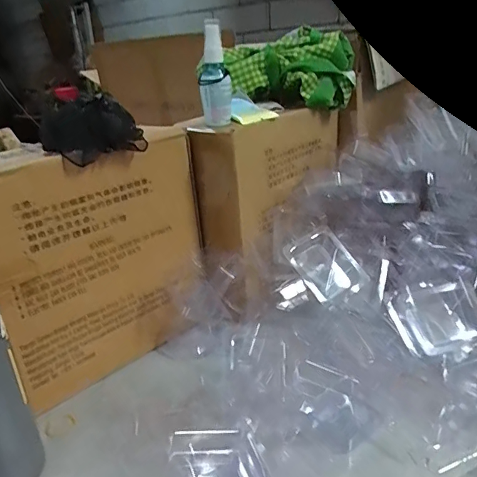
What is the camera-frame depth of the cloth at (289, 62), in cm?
69.2
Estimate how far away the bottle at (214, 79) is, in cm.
55.7
